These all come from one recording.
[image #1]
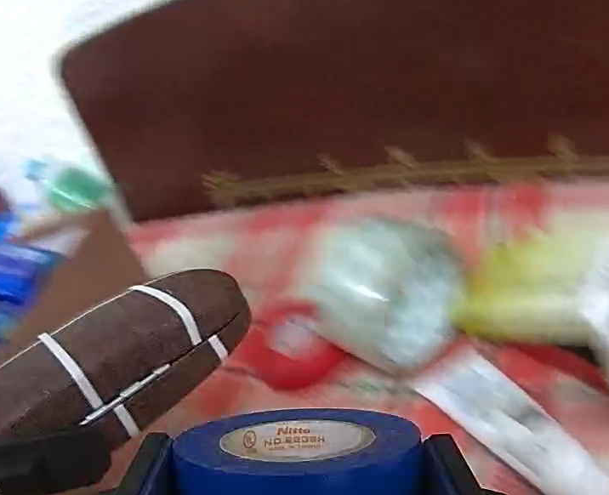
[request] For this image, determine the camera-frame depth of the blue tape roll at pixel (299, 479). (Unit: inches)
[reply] I'd estimate 3.3 inches.
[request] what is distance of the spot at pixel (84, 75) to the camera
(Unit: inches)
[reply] 22.5 inches from the camera.
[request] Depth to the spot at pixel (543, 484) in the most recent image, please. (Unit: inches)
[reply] The spot at pixel (543, 484) in the most recent image sits about 8.6 inches away.
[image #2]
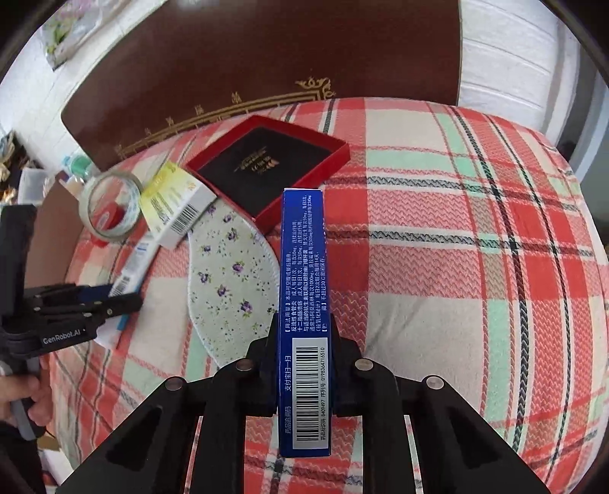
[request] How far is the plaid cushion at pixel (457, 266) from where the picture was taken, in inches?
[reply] The camera is 5.0 inches from the plaid cushion at pixel (457, 266).
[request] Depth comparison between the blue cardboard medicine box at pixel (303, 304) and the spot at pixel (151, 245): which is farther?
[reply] The spot at pixel (151, 245).
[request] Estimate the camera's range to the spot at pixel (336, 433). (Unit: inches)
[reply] 3.9 inches from the camera.
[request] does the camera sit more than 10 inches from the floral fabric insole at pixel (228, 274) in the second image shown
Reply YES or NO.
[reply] NO
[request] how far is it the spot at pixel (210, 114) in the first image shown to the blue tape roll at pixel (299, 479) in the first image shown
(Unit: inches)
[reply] roughly 19.9 inches
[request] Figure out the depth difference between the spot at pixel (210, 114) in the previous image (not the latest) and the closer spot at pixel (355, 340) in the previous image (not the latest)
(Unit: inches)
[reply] Roughly 9.5 inches farther from the camera.
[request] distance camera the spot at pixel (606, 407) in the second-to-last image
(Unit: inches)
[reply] Roughly 9.8 inches.
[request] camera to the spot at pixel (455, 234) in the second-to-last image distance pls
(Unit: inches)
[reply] Maybe 16.6 inches.
